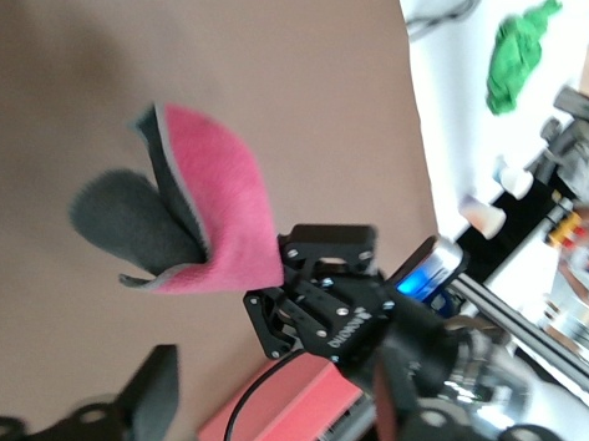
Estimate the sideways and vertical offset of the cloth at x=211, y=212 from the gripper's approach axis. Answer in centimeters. left 5.3, up 4.3
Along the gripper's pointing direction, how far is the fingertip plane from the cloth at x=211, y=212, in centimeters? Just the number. 15.3
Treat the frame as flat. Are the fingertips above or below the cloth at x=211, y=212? below
